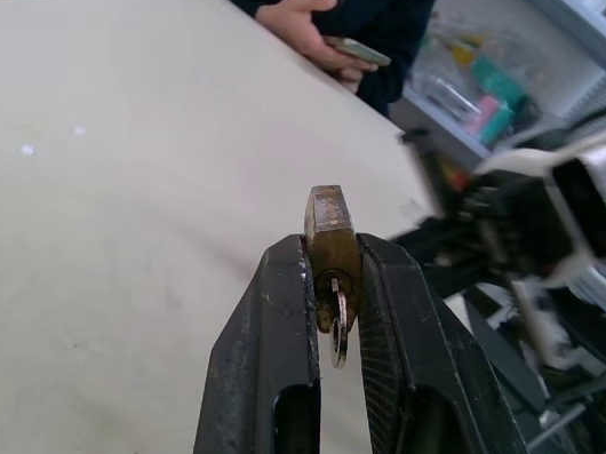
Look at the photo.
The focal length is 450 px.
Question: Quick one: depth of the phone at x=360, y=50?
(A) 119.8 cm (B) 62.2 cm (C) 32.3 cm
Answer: B

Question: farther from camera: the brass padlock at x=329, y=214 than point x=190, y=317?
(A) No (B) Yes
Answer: A

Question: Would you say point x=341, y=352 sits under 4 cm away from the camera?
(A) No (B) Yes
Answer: A

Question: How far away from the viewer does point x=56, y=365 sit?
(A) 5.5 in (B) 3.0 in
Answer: A

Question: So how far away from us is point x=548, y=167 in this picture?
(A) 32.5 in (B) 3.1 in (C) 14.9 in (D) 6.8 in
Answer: D

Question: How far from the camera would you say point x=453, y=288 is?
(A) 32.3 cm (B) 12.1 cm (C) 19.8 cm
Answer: C

